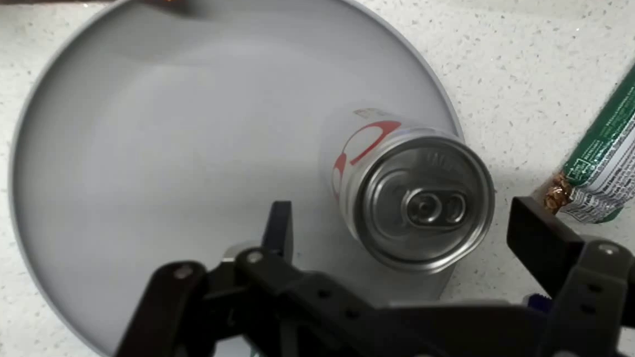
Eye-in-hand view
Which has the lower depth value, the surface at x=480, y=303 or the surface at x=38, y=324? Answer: The surface at x=480, y=303
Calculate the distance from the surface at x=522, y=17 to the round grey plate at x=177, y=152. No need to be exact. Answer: Roughly 22cm
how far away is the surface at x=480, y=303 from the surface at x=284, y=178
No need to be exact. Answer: Roughly 17cm
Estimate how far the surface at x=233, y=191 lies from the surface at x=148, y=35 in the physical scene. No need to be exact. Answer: Roughly 10cm
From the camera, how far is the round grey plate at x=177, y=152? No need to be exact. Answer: Roughly 24cm
